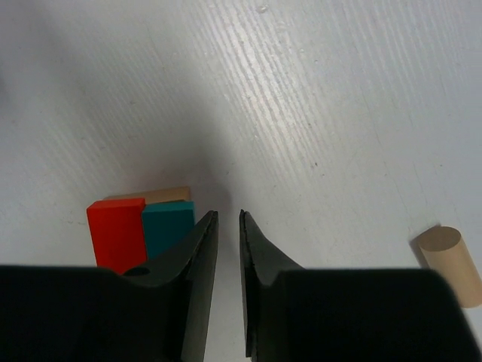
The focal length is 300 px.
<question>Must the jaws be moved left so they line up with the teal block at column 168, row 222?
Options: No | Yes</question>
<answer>Yes</answer>
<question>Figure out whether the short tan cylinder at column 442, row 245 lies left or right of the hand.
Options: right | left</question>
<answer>right</answer>
